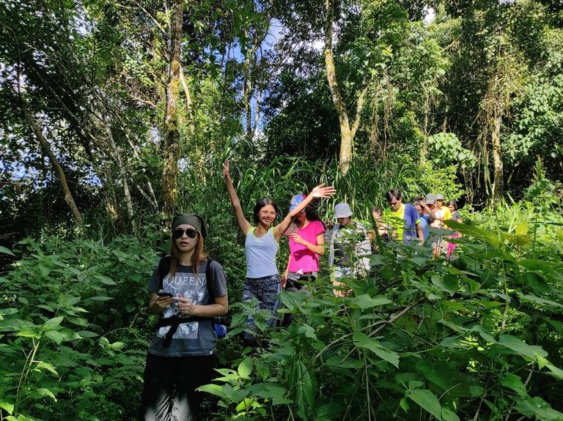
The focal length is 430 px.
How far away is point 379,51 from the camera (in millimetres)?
11125

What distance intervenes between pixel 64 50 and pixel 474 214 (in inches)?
299

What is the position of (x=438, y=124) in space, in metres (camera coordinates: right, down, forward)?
(6.29, -3.43, 17.27)

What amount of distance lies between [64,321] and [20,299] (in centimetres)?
49

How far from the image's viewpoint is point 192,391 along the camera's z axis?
8.08 ft

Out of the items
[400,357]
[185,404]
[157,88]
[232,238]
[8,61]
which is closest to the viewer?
[400,357]

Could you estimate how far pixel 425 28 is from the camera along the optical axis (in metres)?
11.9

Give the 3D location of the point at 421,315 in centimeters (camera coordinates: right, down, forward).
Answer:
(41, 31, 127)

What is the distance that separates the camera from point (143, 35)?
1388 cm

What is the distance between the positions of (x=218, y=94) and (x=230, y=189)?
7.49m

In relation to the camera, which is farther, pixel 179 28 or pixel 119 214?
pixel 119 214

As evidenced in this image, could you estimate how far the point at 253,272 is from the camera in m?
3.76

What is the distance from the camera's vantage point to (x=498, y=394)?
114 cm

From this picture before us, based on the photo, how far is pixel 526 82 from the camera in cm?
1394

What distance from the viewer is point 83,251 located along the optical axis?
5.20m

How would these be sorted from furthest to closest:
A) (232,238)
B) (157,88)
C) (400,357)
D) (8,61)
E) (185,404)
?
(157,88) > (8,61) > (232,238) > (185,404) > (400,357)

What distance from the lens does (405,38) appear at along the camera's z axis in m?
11.6

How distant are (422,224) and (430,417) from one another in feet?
14.6

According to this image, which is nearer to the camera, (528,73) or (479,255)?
(479,255)

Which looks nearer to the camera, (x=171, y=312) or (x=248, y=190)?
(x=171, y=312)

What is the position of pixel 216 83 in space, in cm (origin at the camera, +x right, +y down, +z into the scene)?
(-190, -372, 1266)

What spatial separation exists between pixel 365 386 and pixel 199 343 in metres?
1.53

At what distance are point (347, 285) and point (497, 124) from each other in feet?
46.7
